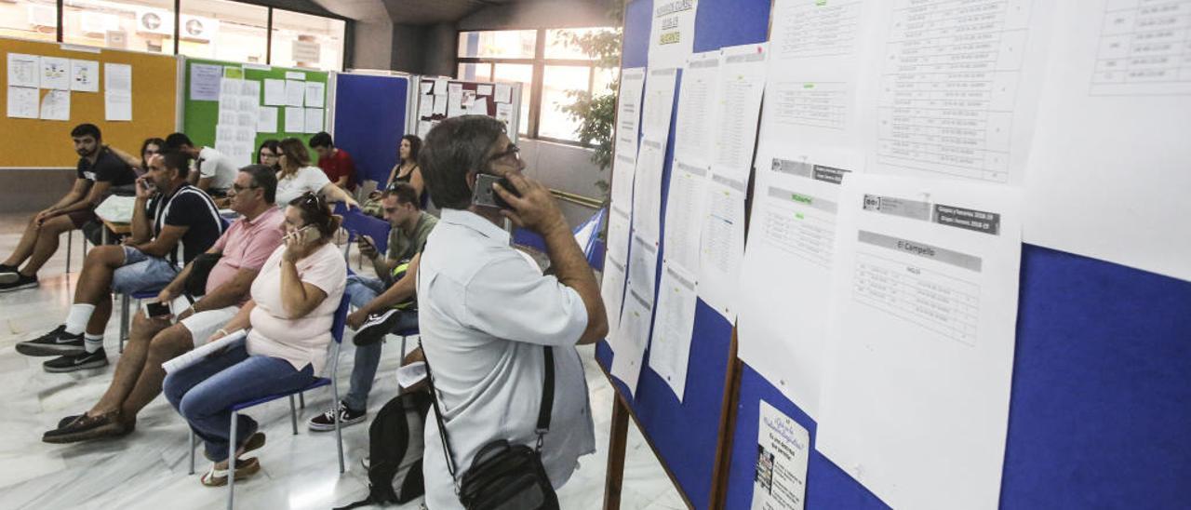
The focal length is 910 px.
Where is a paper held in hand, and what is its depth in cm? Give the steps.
Pixel: (205, 352)
Endpoints: (165, 369), (247, 332)
Apparent span = √((247 − 165)² + (369 − 332)²) = 90 px
Actual span ≈ 28.2 cm
Depth = focal length × actual span ÷ apparent span = 910 × 28.2 ÷ 90 = 285.1 cm
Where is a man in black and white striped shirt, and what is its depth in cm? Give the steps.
Pixel: (134, 261)
Endpoints: (47, 370), (194, 187)
Apparent span = √((194 − 47)² + (370 − 187)²) = 235 px
Actual span ≈ 98.9 cm
Depth = focal length × actual span ÷ apparent span = 910 × 98.9 ÷ 235 = 383.0 cm
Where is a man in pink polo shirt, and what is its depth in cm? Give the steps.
Pixel: (187, 313)
Endpoints: (77, 441), (275, 177)
Apparent span = √((275 − 77)² + (441 − 177)²) = 330 px
Actual span ≈ 118.7 cm
Depth = focal length × actual span ÷ apparent span = 910 × 118.7 ÷ 330 = 327.3 cm
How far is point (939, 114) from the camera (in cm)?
110.8
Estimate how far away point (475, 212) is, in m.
1.781
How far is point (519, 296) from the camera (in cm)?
168.6
